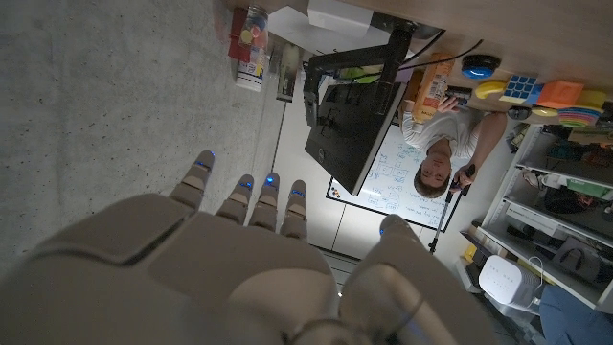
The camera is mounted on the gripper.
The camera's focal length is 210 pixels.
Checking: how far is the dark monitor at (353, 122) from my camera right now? 79.7cm
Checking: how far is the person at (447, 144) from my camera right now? 126.1cm
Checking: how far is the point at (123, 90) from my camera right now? 41.5cm
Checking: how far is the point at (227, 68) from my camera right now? 80.3cm
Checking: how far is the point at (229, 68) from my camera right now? 81.7cm
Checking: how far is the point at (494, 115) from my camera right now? 101.6cm
